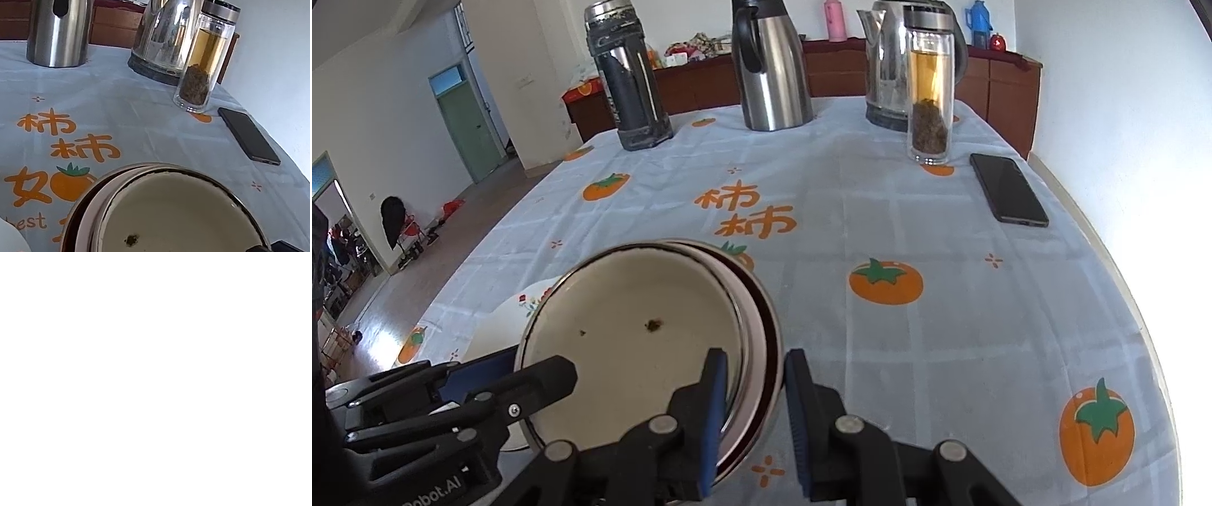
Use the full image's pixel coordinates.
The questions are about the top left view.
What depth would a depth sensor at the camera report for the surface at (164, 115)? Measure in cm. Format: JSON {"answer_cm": 50.6}
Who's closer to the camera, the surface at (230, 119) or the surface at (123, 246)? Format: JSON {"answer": "surface at (123, 246)"}
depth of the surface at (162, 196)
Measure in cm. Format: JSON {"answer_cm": 16.3}
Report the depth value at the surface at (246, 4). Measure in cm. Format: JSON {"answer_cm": 239.2}
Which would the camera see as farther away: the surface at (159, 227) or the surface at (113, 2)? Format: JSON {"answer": "surface at (113, 2)"}
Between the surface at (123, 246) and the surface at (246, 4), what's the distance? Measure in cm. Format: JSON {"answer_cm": 266.5}
